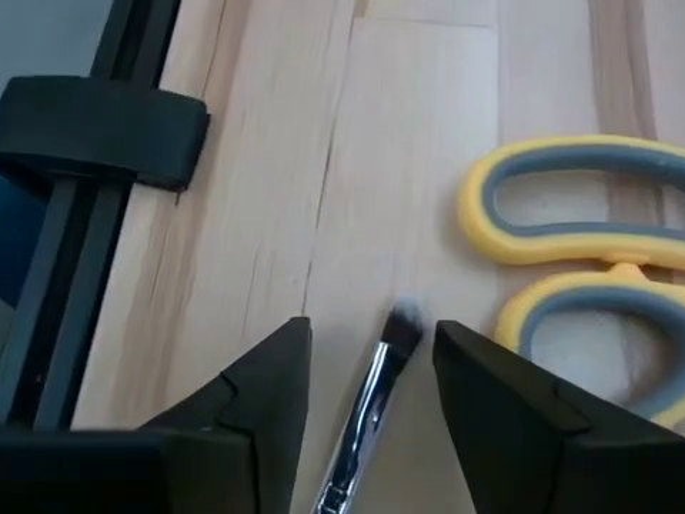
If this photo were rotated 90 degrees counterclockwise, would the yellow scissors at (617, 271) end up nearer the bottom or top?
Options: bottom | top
top
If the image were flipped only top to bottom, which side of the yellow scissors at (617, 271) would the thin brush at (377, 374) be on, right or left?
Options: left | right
left
